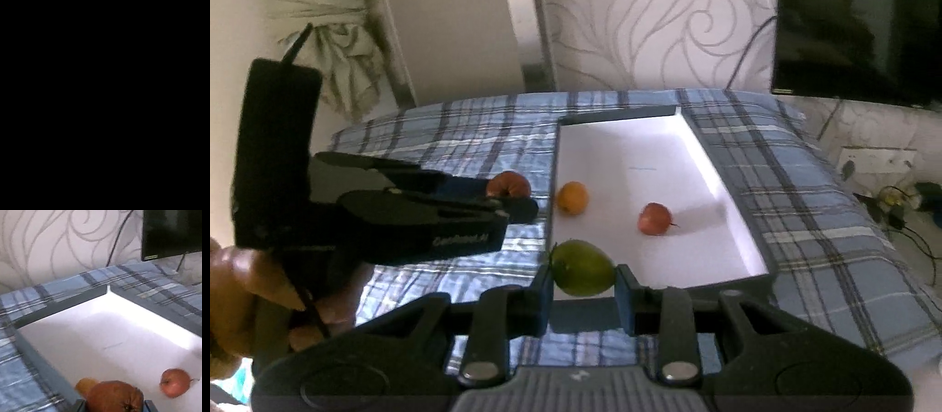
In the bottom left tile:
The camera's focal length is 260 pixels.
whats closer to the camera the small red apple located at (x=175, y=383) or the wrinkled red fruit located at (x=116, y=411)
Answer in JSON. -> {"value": "wrinkled red fruit"}
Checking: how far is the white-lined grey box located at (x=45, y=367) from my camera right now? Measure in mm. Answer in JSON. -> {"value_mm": 279}
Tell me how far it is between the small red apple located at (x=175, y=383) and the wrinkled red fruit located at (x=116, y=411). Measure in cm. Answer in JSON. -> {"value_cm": 13.8}
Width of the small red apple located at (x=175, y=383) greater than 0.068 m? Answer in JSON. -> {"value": false}
